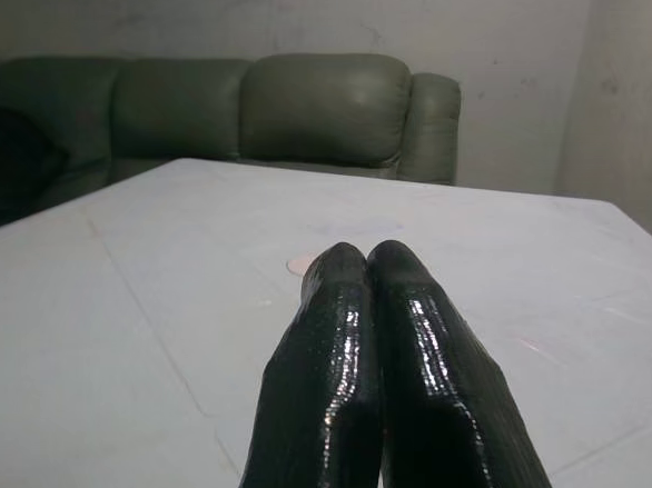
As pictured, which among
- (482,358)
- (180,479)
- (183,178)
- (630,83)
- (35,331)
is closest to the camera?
(482,358)

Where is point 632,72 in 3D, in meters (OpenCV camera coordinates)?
(0.727, -0.407, 1.063)

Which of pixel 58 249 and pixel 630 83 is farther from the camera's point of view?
pixel 630 83

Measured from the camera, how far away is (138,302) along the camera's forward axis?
0.361 meters

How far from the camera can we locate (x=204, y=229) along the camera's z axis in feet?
1.713

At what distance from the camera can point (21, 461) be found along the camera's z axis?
8.60 inches

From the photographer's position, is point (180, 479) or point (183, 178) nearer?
point (180, 479)

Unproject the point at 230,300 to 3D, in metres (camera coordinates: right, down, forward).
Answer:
(-0.078, 0.046, 0.369)

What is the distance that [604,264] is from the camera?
18.42 inches

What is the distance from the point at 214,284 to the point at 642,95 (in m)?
1.076

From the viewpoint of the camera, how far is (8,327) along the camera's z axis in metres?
0.322

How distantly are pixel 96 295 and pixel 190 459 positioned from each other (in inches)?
7.96

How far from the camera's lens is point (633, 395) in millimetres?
275

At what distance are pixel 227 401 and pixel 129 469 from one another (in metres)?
0.060

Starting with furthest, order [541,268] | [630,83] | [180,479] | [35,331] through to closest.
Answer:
[630,83] > [541,268] > [35,331] > [180,479]

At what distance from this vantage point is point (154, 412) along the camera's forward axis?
0.251 m

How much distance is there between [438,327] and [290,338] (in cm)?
2.2

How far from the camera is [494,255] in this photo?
47.7cm

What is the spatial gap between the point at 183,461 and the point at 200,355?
0.285ft

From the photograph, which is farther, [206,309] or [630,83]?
[630,83]

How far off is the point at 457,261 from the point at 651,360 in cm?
18.4

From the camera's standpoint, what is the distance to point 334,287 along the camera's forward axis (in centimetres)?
7.2

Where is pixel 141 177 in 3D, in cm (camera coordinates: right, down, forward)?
(-34.4, -12.5, 83.4)
